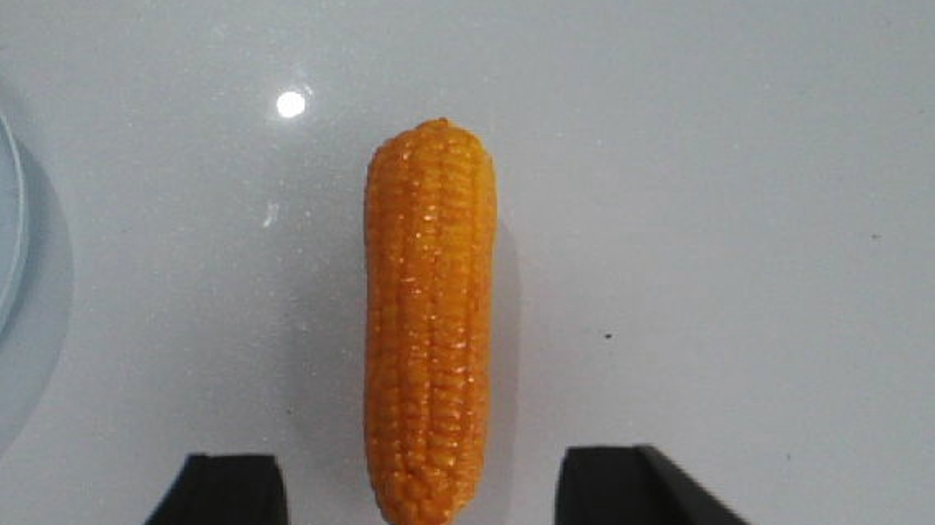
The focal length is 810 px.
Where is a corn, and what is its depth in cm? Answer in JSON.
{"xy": [432, 180], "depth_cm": 25.5}
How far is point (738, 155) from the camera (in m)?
0.298
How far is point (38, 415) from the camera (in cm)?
28.9
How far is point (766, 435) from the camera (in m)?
0.271
